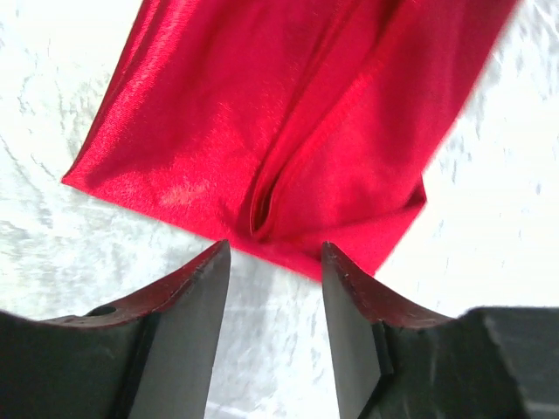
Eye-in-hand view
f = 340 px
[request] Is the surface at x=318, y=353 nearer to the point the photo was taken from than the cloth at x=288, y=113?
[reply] no
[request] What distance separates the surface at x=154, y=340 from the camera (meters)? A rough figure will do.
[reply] 0.07 meters
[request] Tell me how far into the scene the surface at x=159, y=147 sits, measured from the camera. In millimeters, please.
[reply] 152 millimeters
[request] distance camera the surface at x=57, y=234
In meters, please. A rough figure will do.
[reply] 0.16 meters
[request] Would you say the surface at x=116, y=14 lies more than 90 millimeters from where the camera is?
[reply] yes
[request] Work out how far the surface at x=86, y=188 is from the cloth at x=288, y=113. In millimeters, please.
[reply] 100 millimeters
